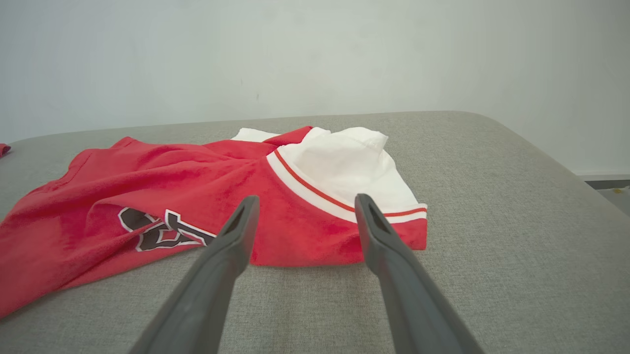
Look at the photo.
**Question:** The spot at (x=531, y=262) — depth? I need it in inches. Just the number.
**Answer:** 7.4

**Question:** How much more depth does the spot at (x=561, y=91) have than the spot at (x=469, y=122)? I need it in inches. Just the number.
**Answer:** 6.2

**Question:** Range to the spot at (x=154, y=167)? I need it in inches. Just the number.
**Answer:** 9.7

**Question:** Depth-wise, how much farther is the spot at (x=540, y=135) than the spot at (x=475, y=20)? I need it in inches. Just the number.
**Answer:** 5.6

**Question:** What distance is the spot at (x=259, y=20) from the camera at? I need it in inches. Just the number.
**Answer:** 19.5

**Question:** The spot at (x=531, y=262) to the spot at (x=259, y=20), how far? I need it in inches. Just the number.
**Answer:** 23.4

